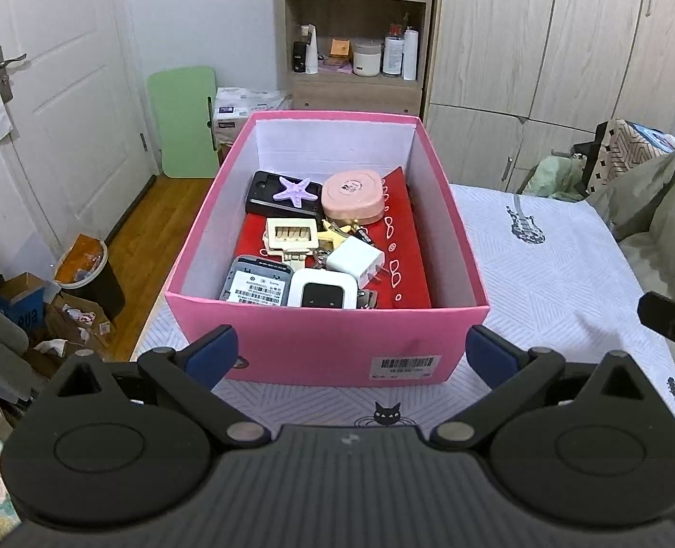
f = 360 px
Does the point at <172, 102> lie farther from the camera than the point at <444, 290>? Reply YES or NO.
YES

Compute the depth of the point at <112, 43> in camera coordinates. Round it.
roughly 1.10 meters

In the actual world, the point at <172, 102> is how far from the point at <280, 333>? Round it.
roughly 1.67 meters

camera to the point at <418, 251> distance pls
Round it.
roughly 0.33 meters

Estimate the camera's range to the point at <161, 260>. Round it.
roughly 1.32 meters

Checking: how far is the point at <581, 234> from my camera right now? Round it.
roughly 0.42 meters

